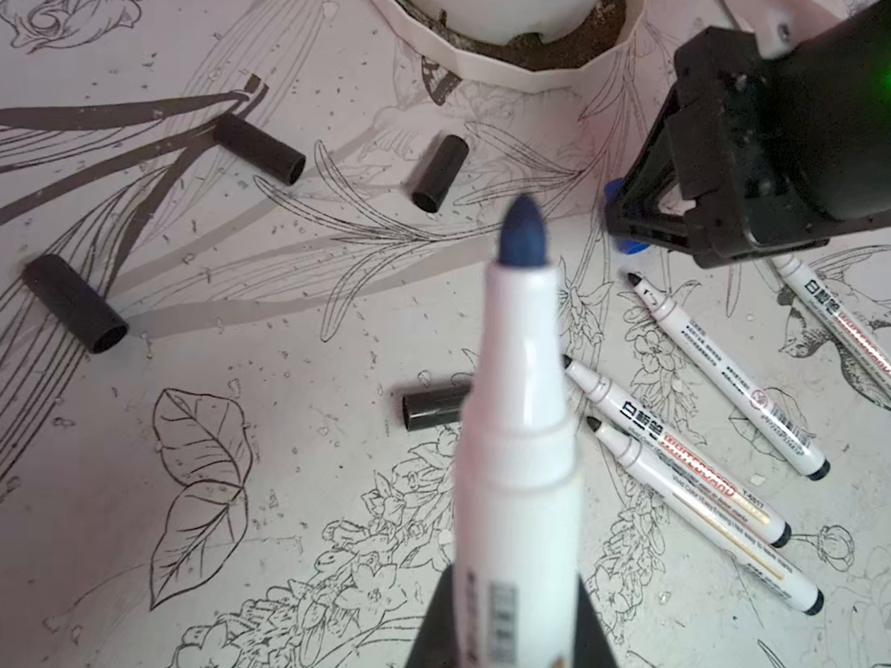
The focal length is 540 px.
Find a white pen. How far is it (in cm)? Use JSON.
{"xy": [792, 440], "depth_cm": 25.3}
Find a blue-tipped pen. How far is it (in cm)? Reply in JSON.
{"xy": [520, 247], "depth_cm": 5.3}
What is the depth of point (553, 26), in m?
0.277
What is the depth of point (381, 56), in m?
0.263
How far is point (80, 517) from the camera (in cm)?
17.6
